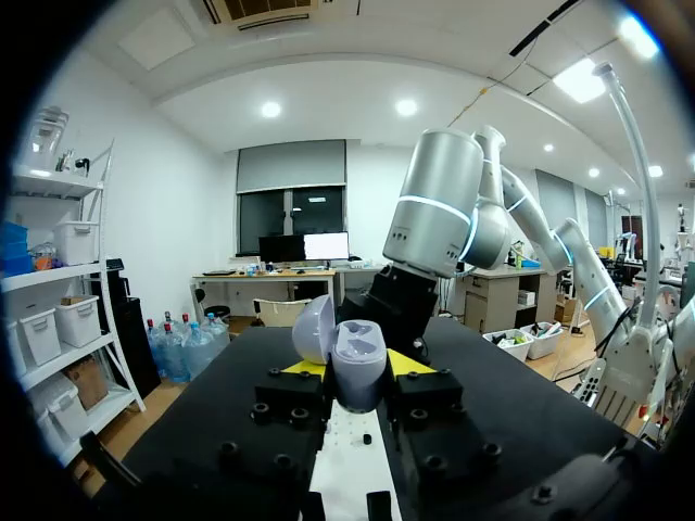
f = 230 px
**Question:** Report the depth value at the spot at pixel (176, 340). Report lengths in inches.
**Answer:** 48.6 in

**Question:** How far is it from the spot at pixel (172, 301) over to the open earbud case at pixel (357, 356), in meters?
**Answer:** 2.613 m

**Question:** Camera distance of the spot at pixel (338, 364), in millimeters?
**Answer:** 96 mm

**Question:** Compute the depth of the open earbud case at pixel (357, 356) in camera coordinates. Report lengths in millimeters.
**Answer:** 97 mm

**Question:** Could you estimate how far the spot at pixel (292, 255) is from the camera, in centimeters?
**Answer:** 264.2 cm

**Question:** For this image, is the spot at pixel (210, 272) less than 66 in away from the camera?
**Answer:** No

